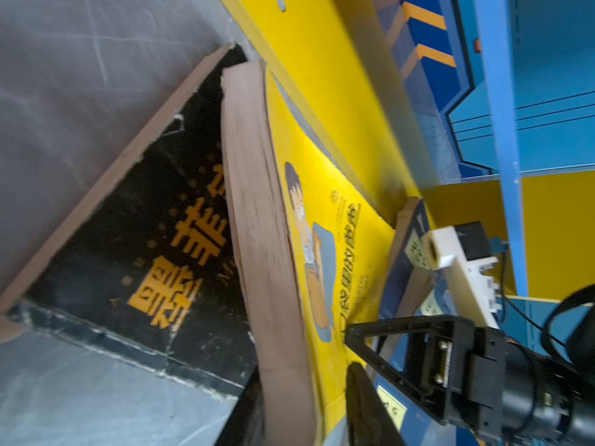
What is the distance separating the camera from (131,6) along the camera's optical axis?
0.142 meters

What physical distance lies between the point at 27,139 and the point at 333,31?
24.5 cm

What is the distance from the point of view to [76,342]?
11.1cm

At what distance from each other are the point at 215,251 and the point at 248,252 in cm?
6.5

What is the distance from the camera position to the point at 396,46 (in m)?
0.438

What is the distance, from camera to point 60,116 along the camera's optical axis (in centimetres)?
12.1

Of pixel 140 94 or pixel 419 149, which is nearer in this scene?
pixel 140 94

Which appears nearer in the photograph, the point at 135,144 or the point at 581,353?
the point at 135,144

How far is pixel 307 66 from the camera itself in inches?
9.27

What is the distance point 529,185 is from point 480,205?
8.1 cm

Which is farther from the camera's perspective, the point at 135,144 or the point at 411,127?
the point at 411,127

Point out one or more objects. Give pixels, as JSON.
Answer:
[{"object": "page block", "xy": [263, 248]}]

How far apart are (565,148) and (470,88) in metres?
0.313

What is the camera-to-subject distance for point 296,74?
0.735 feet

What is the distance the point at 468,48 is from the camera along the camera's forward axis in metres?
0.520

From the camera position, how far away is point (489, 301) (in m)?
0.243

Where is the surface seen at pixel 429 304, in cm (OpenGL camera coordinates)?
(17.4, -9.9, -38.6)

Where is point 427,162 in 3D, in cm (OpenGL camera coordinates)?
(22.8, 10.0, -50.6)
